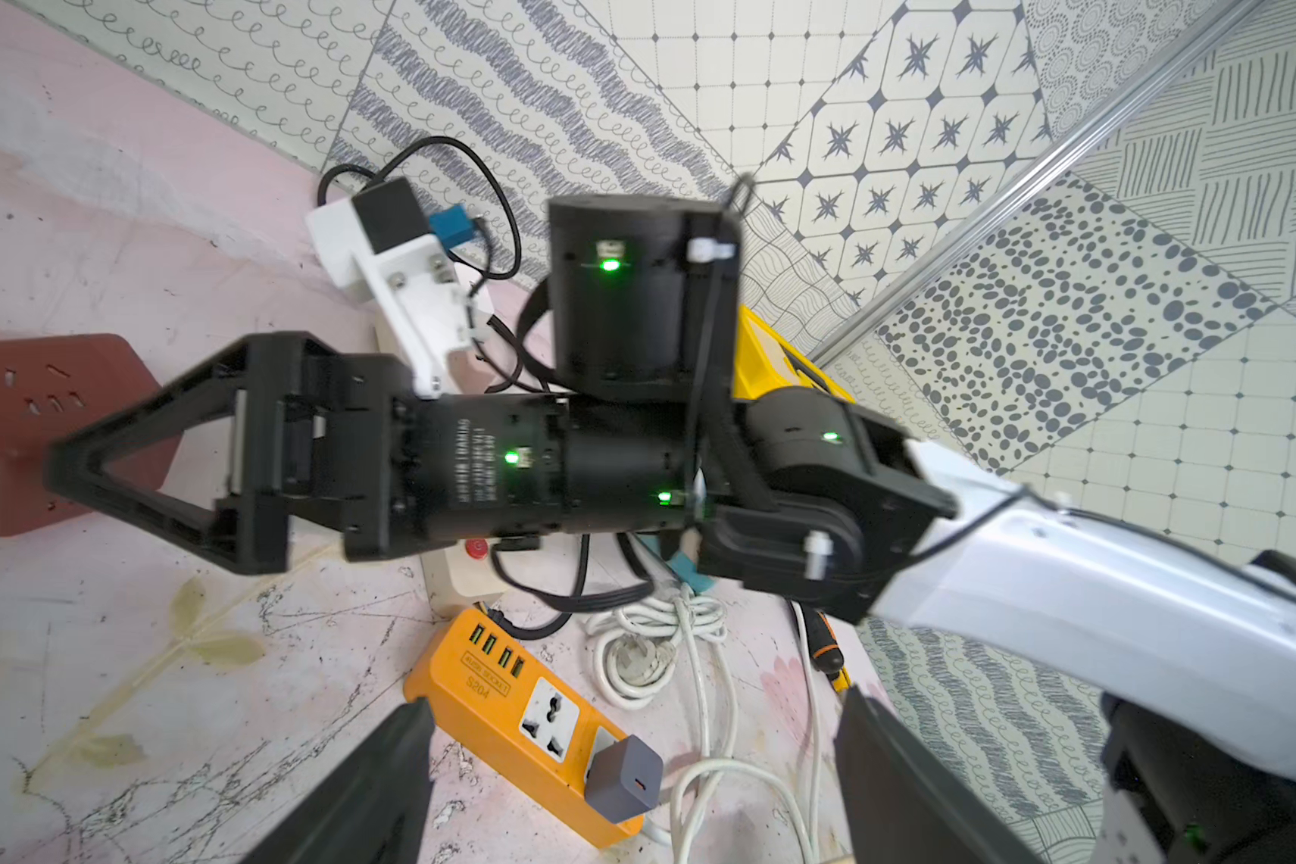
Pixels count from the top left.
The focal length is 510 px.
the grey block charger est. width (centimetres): 4.8
